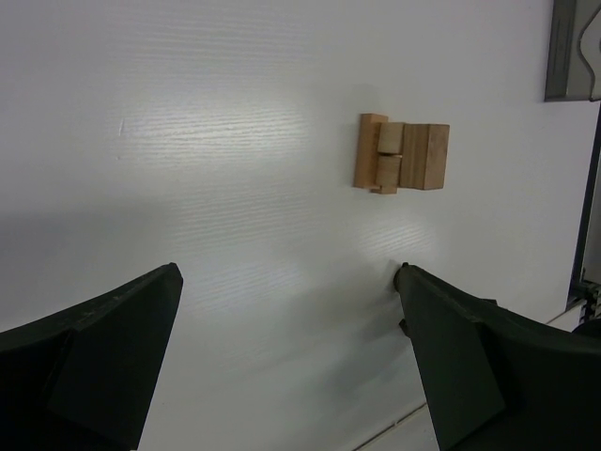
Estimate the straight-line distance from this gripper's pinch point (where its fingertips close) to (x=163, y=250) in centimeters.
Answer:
17.5

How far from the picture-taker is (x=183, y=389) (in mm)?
325

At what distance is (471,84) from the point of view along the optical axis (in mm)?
458

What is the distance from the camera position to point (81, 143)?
0.244 meters

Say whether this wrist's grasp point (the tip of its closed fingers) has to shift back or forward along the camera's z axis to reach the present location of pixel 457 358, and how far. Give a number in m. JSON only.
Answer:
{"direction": "back", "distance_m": 0.057}

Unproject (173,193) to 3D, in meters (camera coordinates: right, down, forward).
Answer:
(-0.101, -0.025, 0.285)

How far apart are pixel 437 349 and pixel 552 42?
0.619 m

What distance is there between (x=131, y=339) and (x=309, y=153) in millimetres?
266

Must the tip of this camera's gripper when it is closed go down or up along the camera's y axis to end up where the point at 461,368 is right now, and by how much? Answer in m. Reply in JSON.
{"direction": "down", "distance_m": 0.017}

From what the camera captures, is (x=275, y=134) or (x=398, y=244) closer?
(x=275, y=134)

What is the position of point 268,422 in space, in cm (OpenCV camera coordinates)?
(-3.8, 20.8, 38.7)

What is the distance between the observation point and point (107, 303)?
0.101 m

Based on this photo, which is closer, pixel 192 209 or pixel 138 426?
pixel 138 426

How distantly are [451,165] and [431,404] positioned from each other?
407 millimetres

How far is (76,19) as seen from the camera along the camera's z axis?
0.754ft

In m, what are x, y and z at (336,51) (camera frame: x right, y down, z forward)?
(0.030, -0.162, 0.339)

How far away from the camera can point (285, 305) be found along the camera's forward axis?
367 mm

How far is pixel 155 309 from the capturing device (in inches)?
4.87

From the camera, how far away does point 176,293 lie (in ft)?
0.474

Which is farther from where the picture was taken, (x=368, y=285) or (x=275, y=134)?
(x=368, y=285)

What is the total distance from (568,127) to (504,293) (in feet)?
1.007

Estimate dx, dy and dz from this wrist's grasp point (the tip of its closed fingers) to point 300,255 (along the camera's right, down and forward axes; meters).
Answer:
(0.004, 0.010, 0.217)

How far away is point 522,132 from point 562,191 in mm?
197

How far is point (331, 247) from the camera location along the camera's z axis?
385 millimetres

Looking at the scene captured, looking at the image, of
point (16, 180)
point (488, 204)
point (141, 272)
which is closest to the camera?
point (16, 180)

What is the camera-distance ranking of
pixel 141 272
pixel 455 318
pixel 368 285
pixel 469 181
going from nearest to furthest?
pixel 455 318 → pixel 141 272 → pixel 368 285 → pixel 469 181

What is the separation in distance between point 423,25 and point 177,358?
0.415 m
